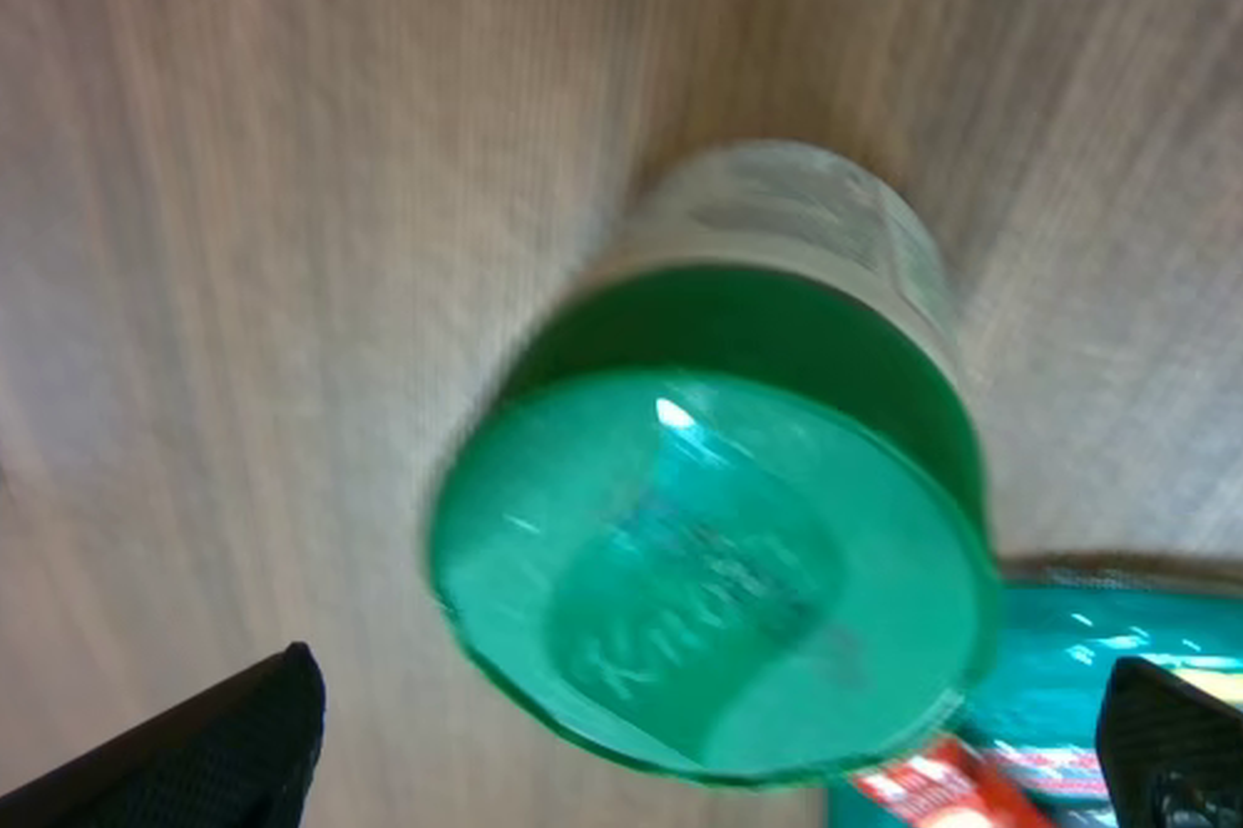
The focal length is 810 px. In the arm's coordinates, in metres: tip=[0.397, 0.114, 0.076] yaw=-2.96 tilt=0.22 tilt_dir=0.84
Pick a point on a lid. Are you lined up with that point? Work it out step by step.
Lid: at (714, 583)
Spot straight below the gripper: (709, 694)
Offset right in the picture: about 0.000 m
Offset up in the picture: about 0.018 m
Picture right, in the arm's axes = (cos(yaw), sin(yaw)) = (cos(-2.96), sin(-2.96)) = (-0.984, -0.181)
Picture up, in the arm's axes = (-sin(yaw), cos(yaw)) = (0.181, -0.984)
Move = offset right * picture right + offset up * picture up = 0.000 * (-0.984, -0.181) + 0.018 * (0.181, -0.984) = (0.003, -0.018) m
Goal = tip + move = (0.397, 0.114) + (0.003, -0.018) = (0.400, 0.096) m
Distance to move = sqrt(0.003^2 + (-0.018)^2) = 0.018 m
Lined up (within 0.02 m)? 0.018 < 0.02, so yes
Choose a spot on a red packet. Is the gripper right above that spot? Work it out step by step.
Red packet: at (943, 789)
Spot straight below the gripper: (709, 694)
Offset right in the picture: about 0.046 m
Offset up in the picture: about -0.103 m
Picture right, in the arm's axes = (cos(yaw), sin(yaw)) = (cos(-2.96), sin(-2.96)) = (-0.984, -0.181)
Picture up, in the arm's axes = (-sin(yaw), cos(yaw)) = (0.181, -0.984)
Move = offset right * picture right + offset up * picture up = 0.046 * (-0.984, -0.181) + (-0.103) * (0.181, -0.984) = (-0.064, 0.093) m
Goal = tip + move = (0.397, 0.114) + (-0.064, 0.093) = (0.333, 0.207) m
Distance to move = sqrt((-0.064)^2 + 0.093^2) = 0.113 m
Lined up (within 0.02 m)? 0.113 >= 0.02, so no
